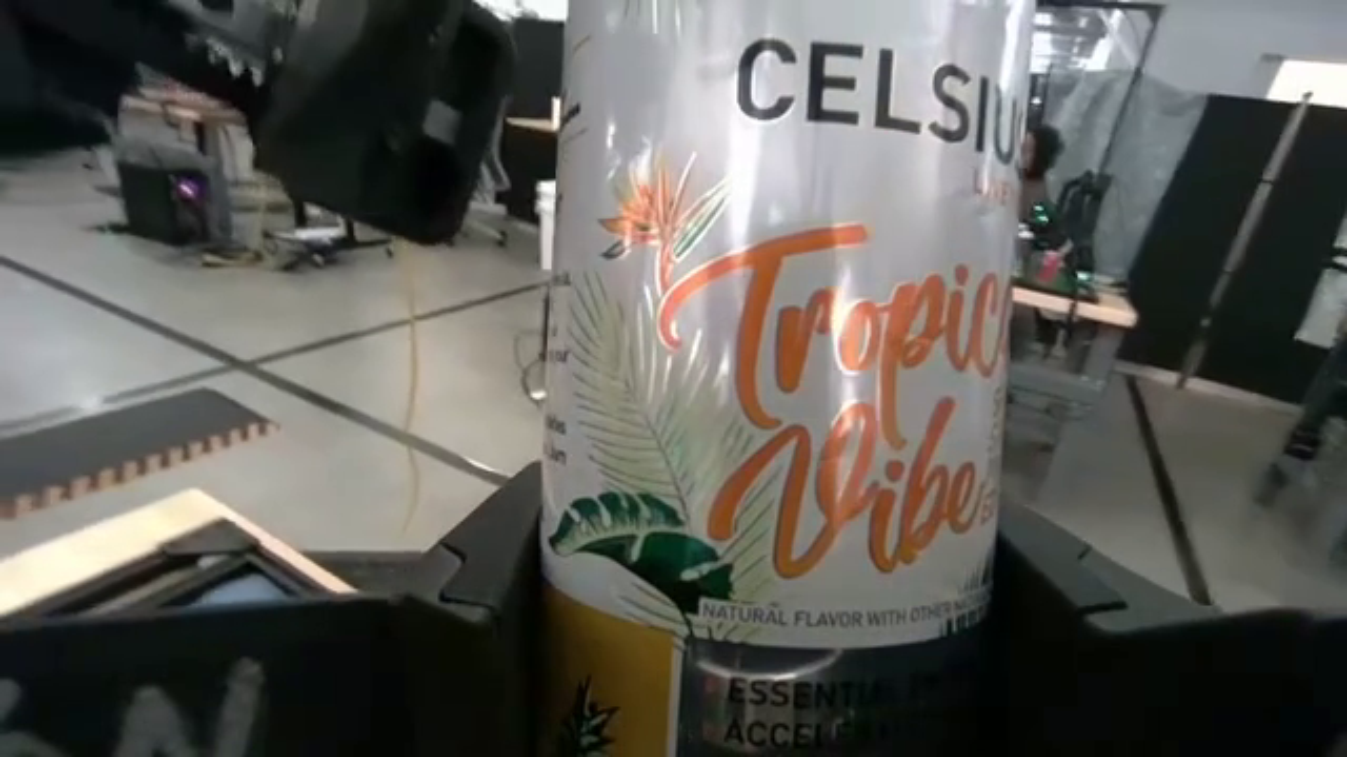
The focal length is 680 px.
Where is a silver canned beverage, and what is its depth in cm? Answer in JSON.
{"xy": [792, 129], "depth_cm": 6.8}
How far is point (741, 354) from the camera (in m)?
0.068
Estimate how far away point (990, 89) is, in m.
0.073
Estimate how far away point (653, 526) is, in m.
0.070
